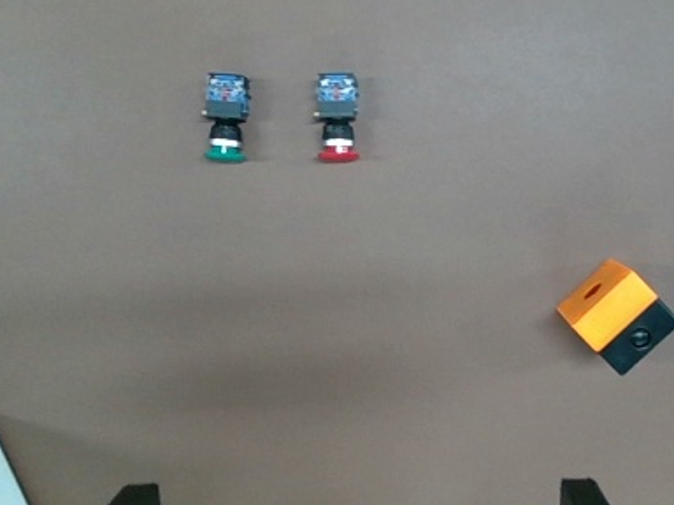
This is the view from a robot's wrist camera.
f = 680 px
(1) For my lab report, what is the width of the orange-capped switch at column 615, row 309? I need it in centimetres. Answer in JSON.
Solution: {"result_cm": 8.6}
